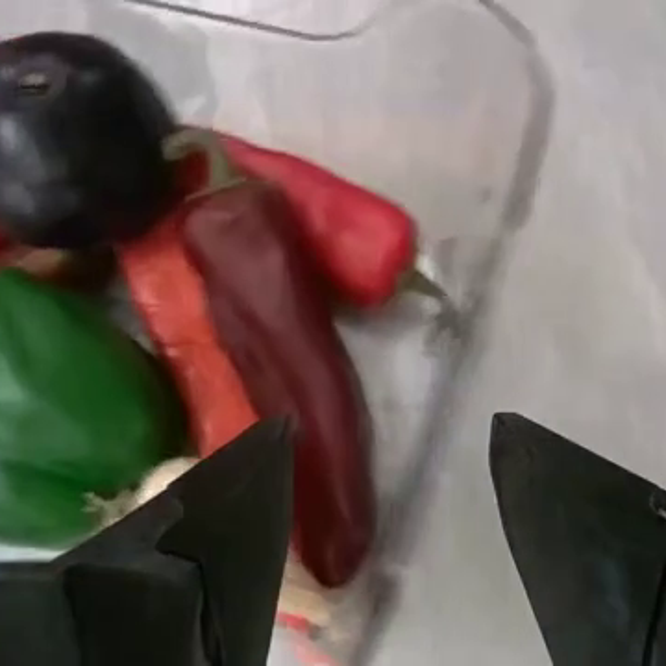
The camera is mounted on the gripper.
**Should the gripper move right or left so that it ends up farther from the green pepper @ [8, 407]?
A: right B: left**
A

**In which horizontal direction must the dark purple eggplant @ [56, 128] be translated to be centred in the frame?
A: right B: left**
A

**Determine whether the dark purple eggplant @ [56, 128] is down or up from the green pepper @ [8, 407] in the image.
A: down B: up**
B

